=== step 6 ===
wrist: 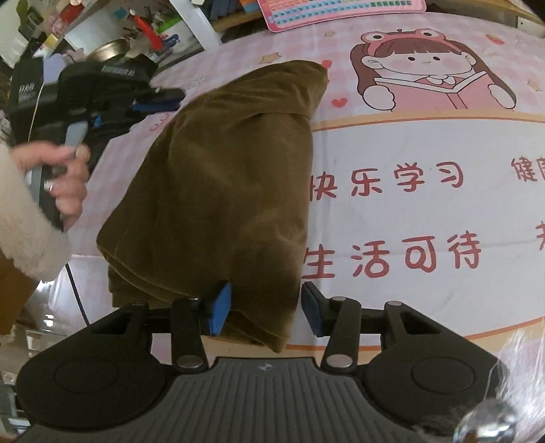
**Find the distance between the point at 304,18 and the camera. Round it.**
I'd say 36 cm.

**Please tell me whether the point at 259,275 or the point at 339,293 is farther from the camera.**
The point at 339,293 is the farther one.

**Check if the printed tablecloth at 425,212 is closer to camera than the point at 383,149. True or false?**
true

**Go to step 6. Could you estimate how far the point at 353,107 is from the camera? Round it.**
Approximately 27 cm.

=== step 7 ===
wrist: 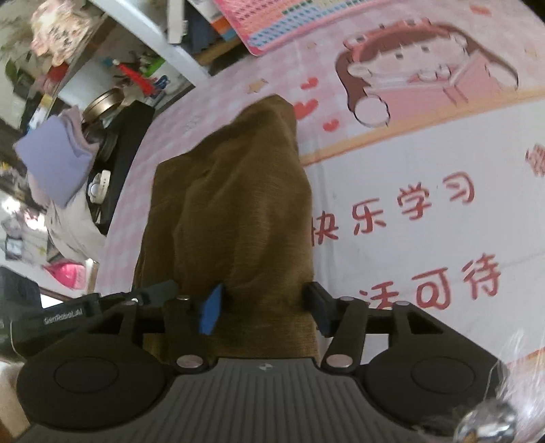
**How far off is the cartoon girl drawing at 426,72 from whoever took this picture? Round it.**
Looks like 19 cm.

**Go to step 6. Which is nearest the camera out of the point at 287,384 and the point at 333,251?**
Looks like the point at 287,384.

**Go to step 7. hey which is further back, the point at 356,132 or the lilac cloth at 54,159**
The lilac cloth at 54,159, by depth.

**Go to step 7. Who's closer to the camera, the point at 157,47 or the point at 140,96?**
The point at 157,47, by the look of it.

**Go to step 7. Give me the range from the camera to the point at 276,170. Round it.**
The camera is 15 cm from the point at 276,170.

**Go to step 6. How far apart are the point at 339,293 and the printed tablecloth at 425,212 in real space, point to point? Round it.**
Approximately 10 cm.

